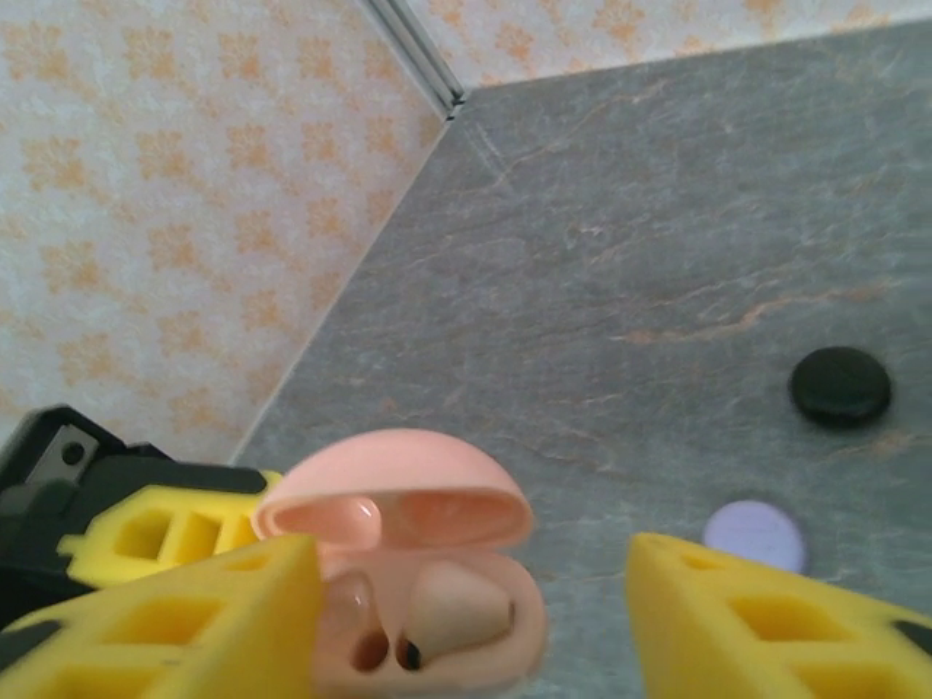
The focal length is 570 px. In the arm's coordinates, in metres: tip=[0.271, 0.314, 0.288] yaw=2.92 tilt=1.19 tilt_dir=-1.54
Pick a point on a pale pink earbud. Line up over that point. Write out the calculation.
Pale pink earbud: at (462, 603)
Going straight down, the gripper lands at: (474, 558)
Gap right in the image ≈ 0.000 m
Gap up in the image ≈ -0.007 m
Image right, in the arm's axes = (cos(yaw), sin(yaw)) = (cos(2.92), sin(2.92)) = (-0.976, 0.220)
Image up, in the arm's axes = (-sin(yaw), cos(yaw)) = (-0.220, -0.976)
Move = gap right × image right + gap up × image up = 0.000 × (-0.976, 0.220) + (-0.007) × (-0.220, -0.976) = (0.002, 0.007) m
Goal = tip + move = (0.271, 0.314) + (0.002, 0.007) = (0.273, 0.321) m
Distance to move = √(0.002² + 0.007²) = 0.007 m
Lined up before the move (within 0.02 m)? 0.007 < 0.02, so yes
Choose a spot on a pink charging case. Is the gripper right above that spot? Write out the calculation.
Pink charging case: at (517, 628)
Going straight down, the gripper lands at: (474, 558)
Gap right in the image ≈ 0.004 m
Gap up in the image ≈ -0.009 m
Image right, in the arm's axes = (cos(yaw), sin(yaw)) = (cos(2.92), sin(2.92)) = (-0.976, 0.220)
Image up, in the arm's axes = (-sin(yaw), cos(yaw)) = (-0.220, -0.976)
Move = gap right × image right + gap up × image up = 0.004 × (-0.976, 0.220) + (-0.009) × (-0.220, -0.976) = (-0.002, 0.010) m
Goal = tip + move = (0.271, 0.314) + (-0.002, 0.010) = (0.269, 0.324) m
Distance to move = √((-0.002)² + 0.010²) = 0.010 m
Lined up (within 0.02 m)? 0.010 < 0.02, so yes
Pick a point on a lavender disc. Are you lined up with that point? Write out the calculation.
Lavender disc: at (756, 535)
Going straight down, the gripper lands at: (474, 558)
Gap right in the image ≈ 0.018 m
Gap up in the image ≈ 0.075 m
Image right, in the arm's axes = (cos(yaw), sin(yaw)) = (cos(2.92), sin(2.92)) = (-0.976, 0.220)
Image up, in the arm's axes = (-sin(yaw), cos(yaw)) = (-0.220, -0.976)
Move = gap right × image right + gap up × image up = 0.018 × (-0.976, 0.220) + 0.075 × (-0.220, -0.976) = (-0.034, -0.069) m
Goal = tip + move = (0.271, 0.314) + (-0.034, -0.069) = (0.237, 0.245) m
Distance to move = √((-0.034)² + (-0.069)²) = 0.077 m
Lined up (within 0.02 m)? 0.077 ≥ 0.02, so no
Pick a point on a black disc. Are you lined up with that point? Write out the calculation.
Black disc: at (840, 385)
Going straight down, the gripper lands at: (474, 558)
Gap right in the image ≈ 0.083 m
Gap up in the image ≈ 0.144 m
Image right, in the arm's axes = (cos(yaw), sin(yaw)) = (cos(2.92), sin(2.92)) = (-0.976, 0.220)
Image up, in the arm's axes = (-sin(yaw), cos(yaw)) = (-0.220, -0.976)
Move = gap right × image right + gap up × image up = 0.083 × (-0.976, 0.220) + 0.144 × (-0.220, -0.976) = (-0.113, -0.122) m
Goal = tip + move = (0.271, 0.314) + (-0.113, -0.122) = (0.158, 0.192) m
Distance to move = √((-0.113)² + (-0.122)²) = 0.166 m
Lined up (within 0.02 m)? 0.166 ≥ 0.02, so no
